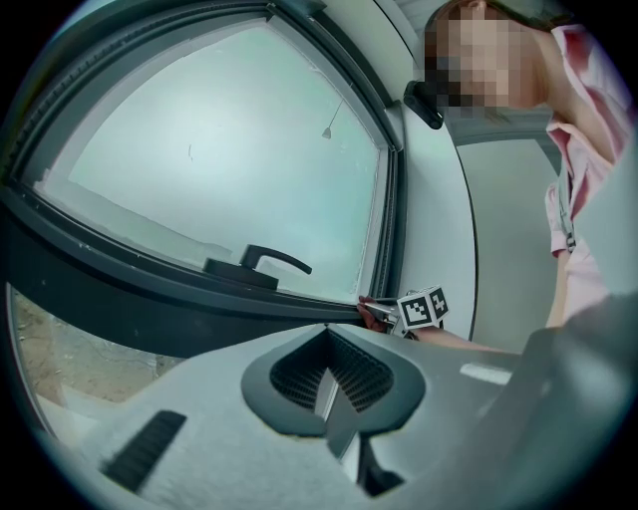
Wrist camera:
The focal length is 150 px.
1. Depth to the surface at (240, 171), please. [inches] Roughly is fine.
9
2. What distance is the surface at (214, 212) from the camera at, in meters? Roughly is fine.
0.20
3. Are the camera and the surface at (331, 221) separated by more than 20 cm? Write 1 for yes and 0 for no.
1
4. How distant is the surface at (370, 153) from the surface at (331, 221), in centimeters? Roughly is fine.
44
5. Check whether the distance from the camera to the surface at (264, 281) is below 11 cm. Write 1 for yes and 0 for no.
0
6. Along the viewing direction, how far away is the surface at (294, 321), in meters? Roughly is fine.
0.24
